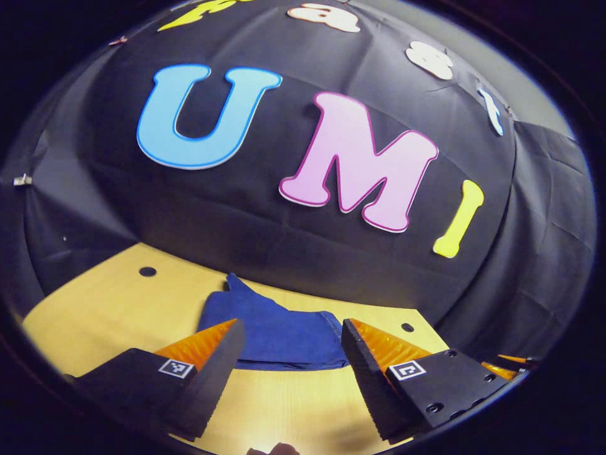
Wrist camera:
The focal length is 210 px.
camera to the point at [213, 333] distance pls It's 3.9 inches away.
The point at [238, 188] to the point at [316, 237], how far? Straight line: 8.1 inches.
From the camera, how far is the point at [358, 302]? It's about 22.1 inches away.
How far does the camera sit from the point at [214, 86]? About 10.7 inches.
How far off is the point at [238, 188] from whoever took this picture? The depth is 14.9 inches.
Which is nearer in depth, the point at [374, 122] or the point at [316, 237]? The nearer one is the point at [374, 122].
